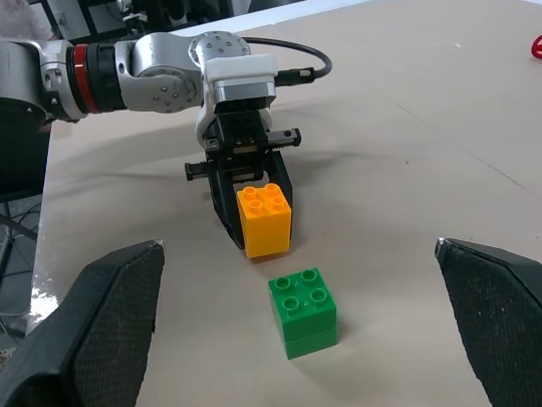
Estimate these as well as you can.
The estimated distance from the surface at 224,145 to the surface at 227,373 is 15.4 centimeters.
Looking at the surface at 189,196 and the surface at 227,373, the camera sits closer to the surface at 227,373.
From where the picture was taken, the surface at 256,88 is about 27.1 centimeters away.
